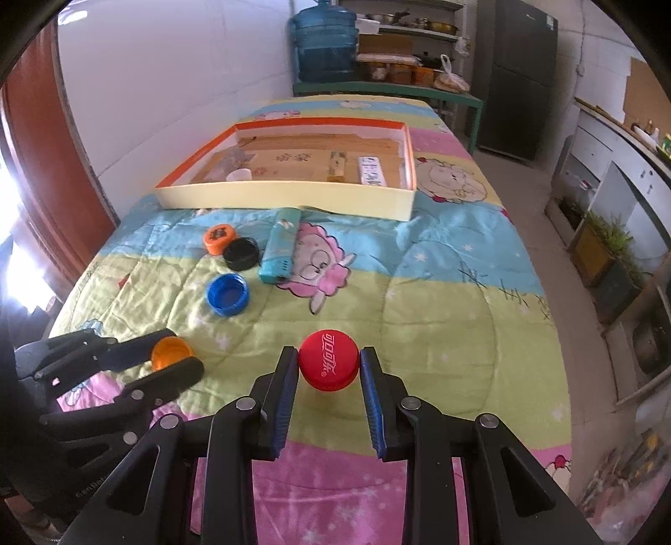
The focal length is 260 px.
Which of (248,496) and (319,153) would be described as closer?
(248,496)

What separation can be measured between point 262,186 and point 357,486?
0.243 metres

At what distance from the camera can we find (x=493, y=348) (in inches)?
5.75

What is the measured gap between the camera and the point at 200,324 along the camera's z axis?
168mm

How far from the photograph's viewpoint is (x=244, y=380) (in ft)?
0.469

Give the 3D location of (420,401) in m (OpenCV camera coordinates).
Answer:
(0.030, 0.039, 0.077)

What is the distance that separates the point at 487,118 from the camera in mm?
1389

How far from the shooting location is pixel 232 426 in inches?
2.56

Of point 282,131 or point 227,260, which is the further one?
point 282,131

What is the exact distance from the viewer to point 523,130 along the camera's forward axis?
4.425ft

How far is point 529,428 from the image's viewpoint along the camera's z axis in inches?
4.23

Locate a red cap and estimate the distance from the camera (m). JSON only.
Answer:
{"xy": [328, 365], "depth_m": 0.114}

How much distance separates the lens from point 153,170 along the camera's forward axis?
0.324m

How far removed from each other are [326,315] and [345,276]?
35mm

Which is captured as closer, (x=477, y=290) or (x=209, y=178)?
(x=477, y=290)

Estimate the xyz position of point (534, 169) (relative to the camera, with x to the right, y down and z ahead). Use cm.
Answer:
(170.4, -97.6, 149.4)

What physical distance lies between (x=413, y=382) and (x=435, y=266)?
0.096 meters

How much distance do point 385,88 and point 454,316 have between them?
1.052 metres
